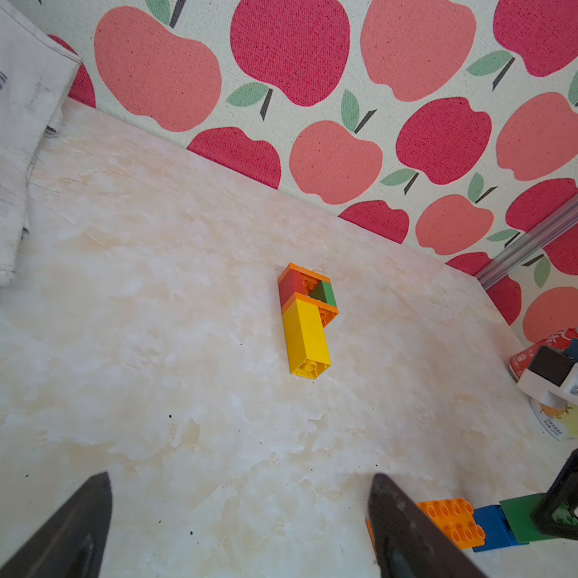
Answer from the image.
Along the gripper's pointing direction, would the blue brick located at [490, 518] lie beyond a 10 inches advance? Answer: no
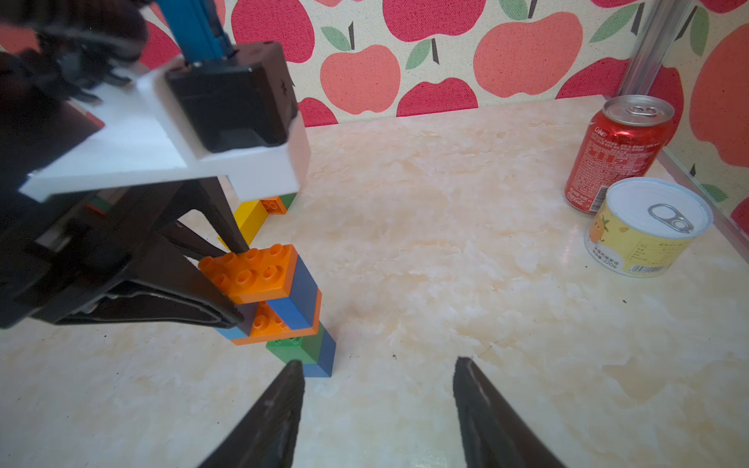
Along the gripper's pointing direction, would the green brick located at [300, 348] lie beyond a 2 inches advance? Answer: yes
